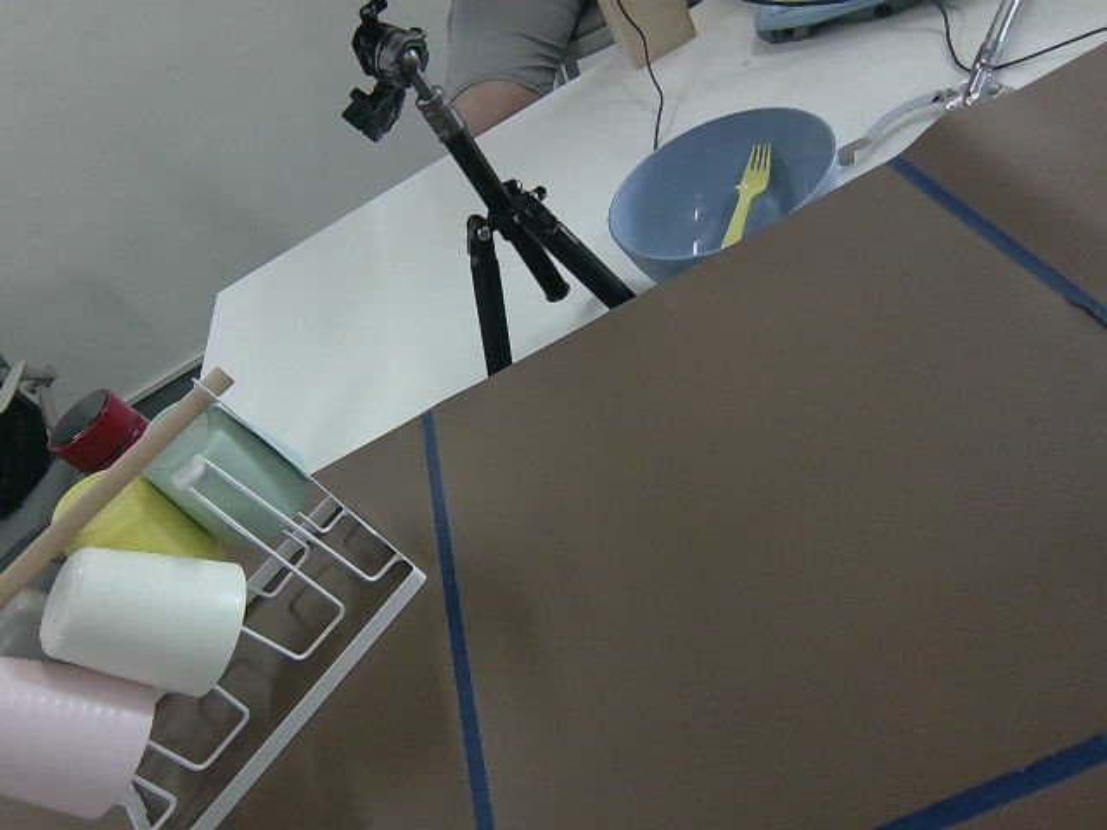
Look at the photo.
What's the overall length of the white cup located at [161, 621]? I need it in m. 0.096
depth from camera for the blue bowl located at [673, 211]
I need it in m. 0.742
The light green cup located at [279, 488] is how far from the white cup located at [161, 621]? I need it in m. 0.107
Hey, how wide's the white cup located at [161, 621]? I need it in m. 0.065
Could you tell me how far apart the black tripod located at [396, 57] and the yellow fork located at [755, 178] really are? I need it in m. 0.344
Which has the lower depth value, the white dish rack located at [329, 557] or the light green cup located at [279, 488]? light green cup
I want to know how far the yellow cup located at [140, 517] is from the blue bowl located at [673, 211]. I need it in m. 0.512
